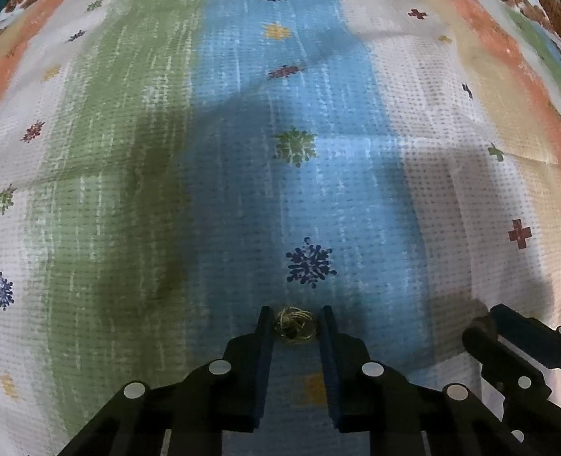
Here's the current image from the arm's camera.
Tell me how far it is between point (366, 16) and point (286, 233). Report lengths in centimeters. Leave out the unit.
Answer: 20.7
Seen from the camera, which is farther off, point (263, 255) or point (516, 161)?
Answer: point (516, 161)
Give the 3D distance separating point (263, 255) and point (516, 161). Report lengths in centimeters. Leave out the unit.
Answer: 19.3
